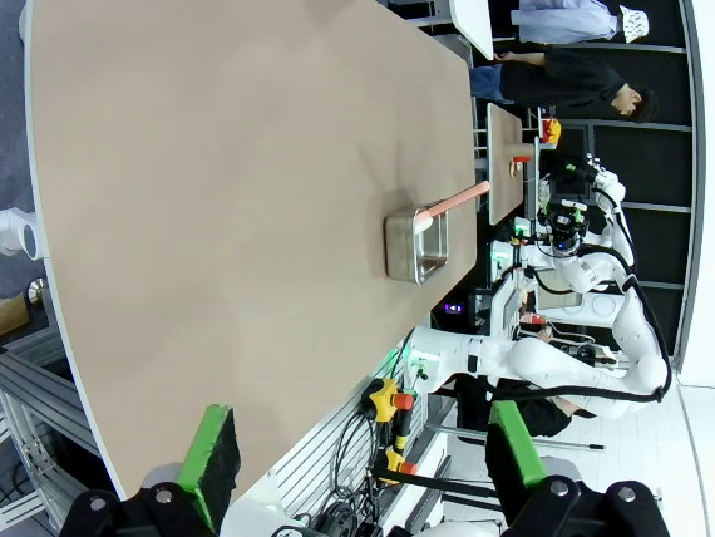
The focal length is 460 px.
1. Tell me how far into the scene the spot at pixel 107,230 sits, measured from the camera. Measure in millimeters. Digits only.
299
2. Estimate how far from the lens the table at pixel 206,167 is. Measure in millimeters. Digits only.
387
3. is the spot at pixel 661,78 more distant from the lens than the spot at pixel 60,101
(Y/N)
Y
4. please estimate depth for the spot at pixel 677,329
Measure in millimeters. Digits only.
4006
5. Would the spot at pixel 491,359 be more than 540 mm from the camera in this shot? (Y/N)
Y
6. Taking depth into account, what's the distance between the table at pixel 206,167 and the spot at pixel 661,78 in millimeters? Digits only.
4885
